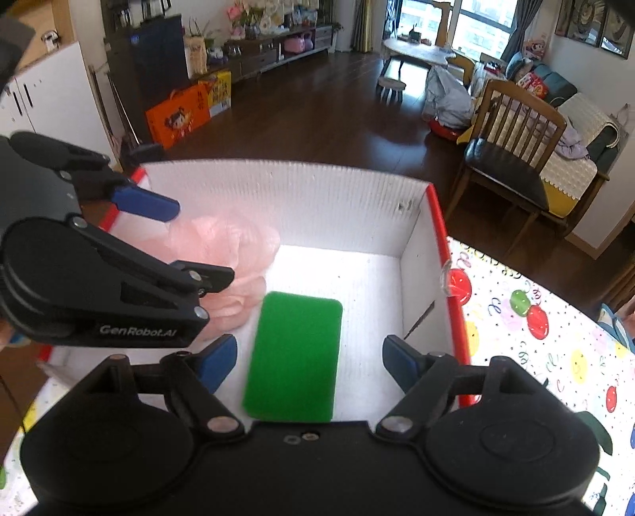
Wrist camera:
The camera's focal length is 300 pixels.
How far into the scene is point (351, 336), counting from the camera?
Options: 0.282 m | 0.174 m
0.282 m
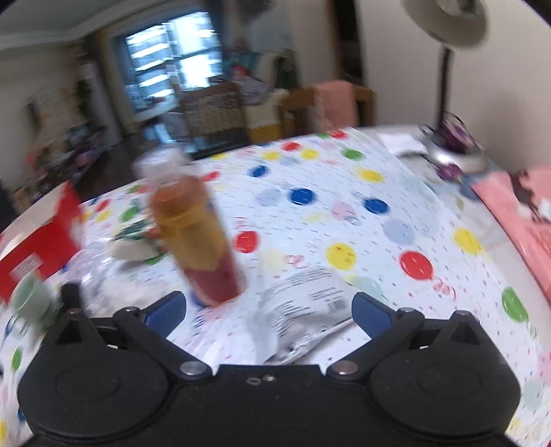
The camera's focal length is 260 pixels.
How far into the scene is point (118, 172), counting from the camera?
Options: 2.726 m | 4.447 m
2.726 m
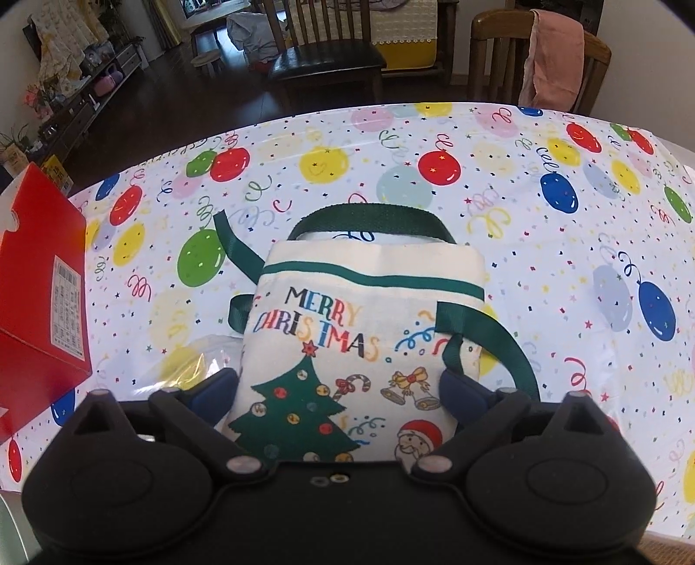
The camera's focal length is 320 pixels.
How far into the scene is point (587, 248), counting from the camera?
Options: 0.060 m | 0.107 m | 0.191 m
0.191 m
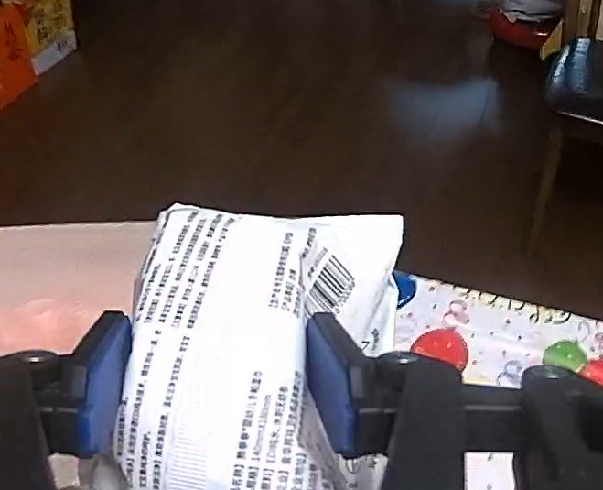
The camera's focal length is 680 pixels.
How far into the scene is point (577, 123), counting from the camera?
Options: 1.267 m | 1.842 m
1.267 m
